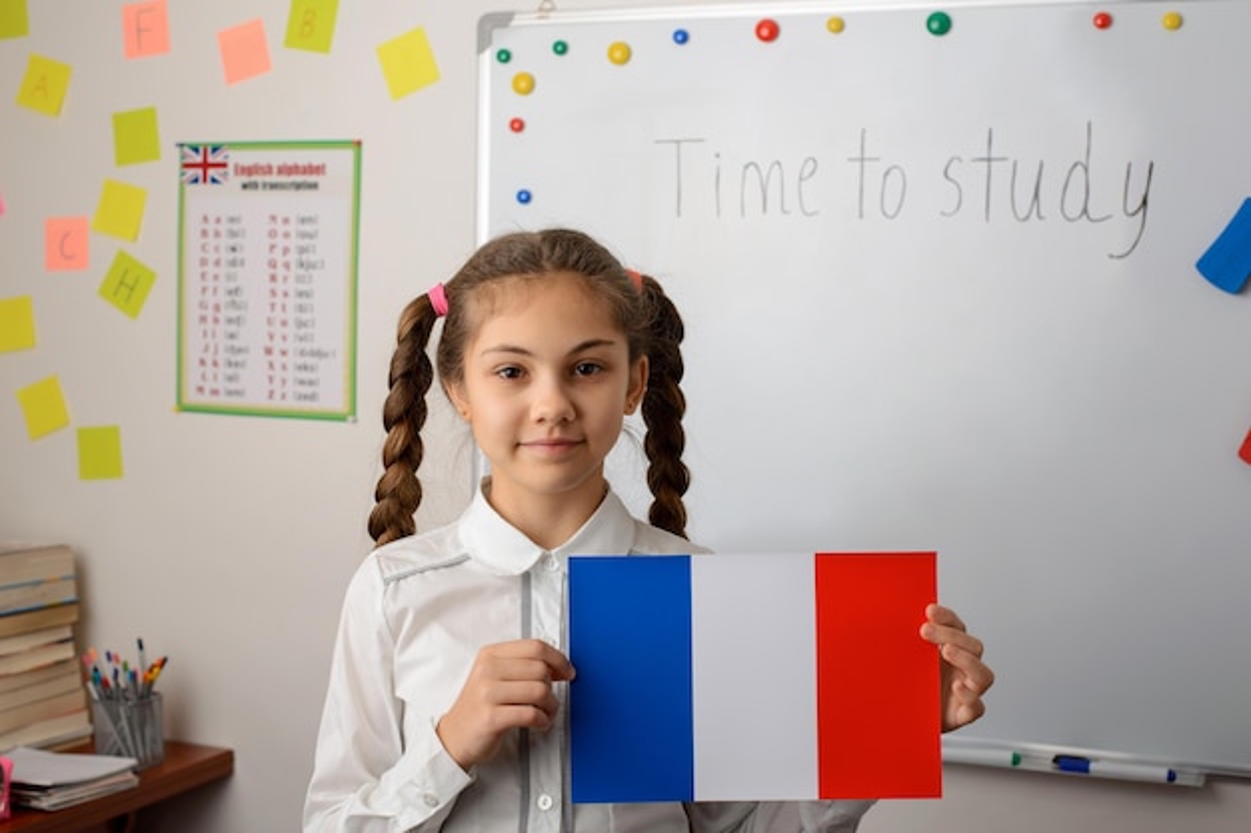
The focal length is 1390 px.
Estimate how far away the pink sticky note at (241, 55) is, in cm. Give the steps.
Edge pixels: (239, 23), (250, 79)
True size ≈ 9.1 cm
Apparent size = √((250 − 239)² + (79 − 23)²) = 57 px
Depth = focal length × true size / apparent size = 1390 × 9.1 / 57 = 221.9 cm
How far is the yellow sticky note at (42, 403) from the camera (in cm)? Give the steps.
Edge pixels: (35, 381), (51, 434)
True size ≈ 9.5 cm
Apparent size = √((51 − 35)² + (434 − 381)²) = 55 px
Depth = focal length × true size / apparent size = 1390 × 9.5 / 55 = 240.1 cm
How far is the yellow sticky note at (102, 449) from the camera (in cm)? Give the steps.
Edge pixels: (99, 426), (99, 480)
True size ≈ 9.3 cm
Apparent size = 480 − 426 = 54 px
Depth = focal length × true size / apparent size = 1390 × 9.3 / 54 = 239.4 cm
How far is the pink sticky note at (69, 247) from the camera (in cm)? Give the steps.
Edge pixels: (66, 216), (66, 271)
True size ≈ 9.4 cm
Apparent size = 271 − 216 = 55 px
Depth = focal length × true size / apparent size = 1390 × 9.4 / 55 = 237.6 cm
